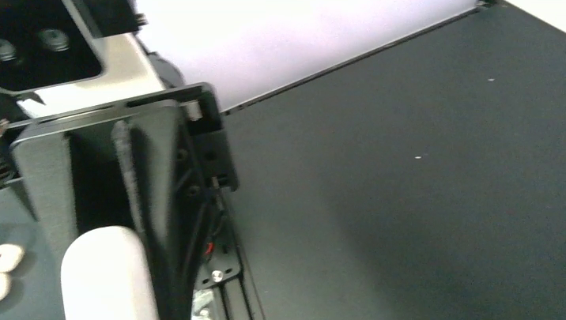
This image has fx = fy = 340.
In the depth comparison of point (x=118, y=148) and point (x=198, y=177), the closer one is point (x=118, y=148).
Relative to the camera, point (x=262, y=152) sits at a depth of 62.1 cm.
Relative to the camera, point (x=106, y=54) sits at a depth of 14.0 cm.
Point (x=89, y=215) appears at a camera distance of 14.4 cm.
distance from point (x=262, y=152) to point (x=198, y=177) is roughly 45.5 cm
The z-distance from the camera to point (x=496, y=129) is 54.2 cm.
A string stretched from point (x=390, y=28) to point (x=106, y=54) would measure 74.8 cm.
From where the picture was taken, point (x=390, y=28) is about 76.6 cm away.
